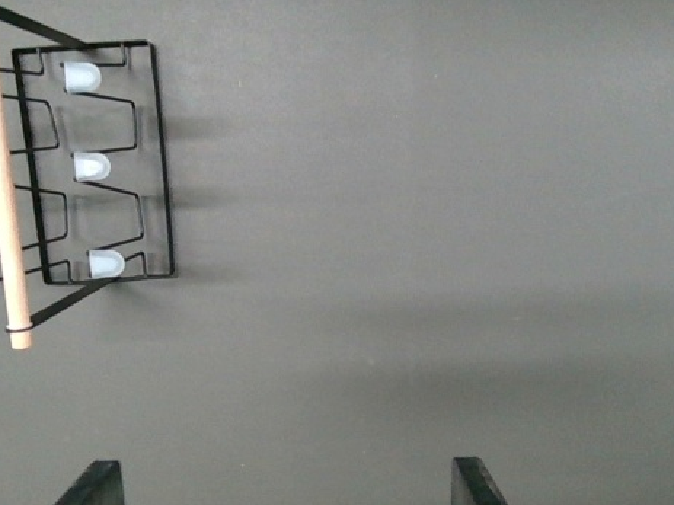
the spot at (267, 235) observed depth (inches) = 22.3
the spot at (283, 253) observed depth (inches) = 22.4
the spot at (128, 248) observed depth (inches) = 22.3
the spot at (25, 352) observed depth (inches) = 22.8
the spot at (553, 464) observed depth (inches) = 24.1
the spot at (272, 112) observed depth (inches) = 21.6
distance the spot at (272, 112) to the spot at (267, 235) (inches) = 4.7
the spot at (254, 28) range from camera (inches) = 21.1
